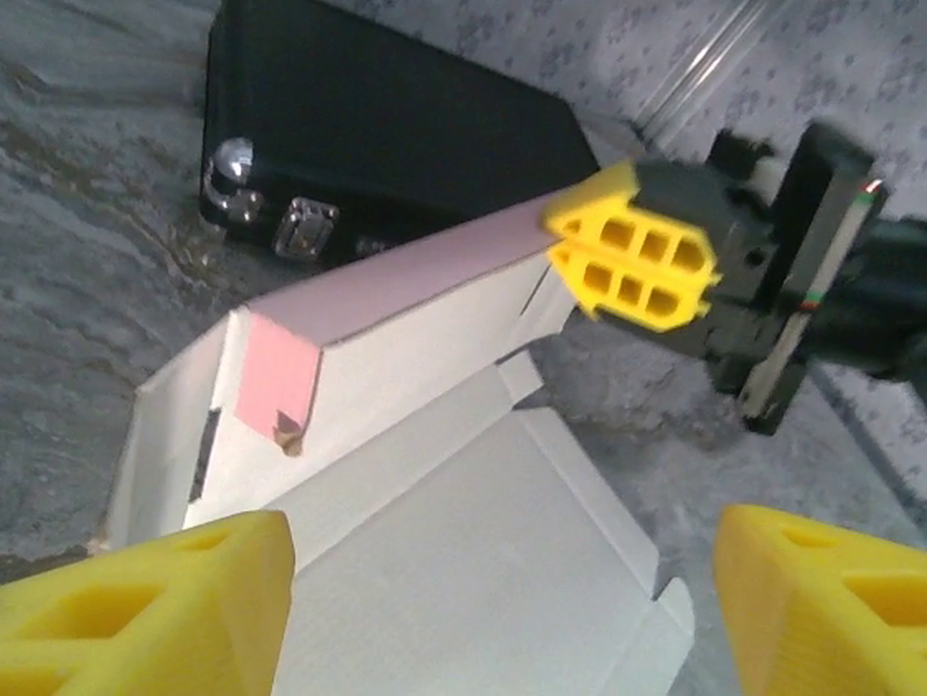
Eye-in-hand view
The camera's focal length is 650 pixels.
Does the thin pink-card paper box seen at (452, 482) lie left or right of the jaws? left
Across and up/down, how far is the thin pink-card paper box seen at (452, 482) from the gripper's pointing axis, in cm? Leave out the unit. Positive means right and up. -2.3, -15.3
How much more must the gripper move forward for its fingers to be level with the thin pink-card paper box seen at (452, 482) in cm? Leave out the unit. 18.9
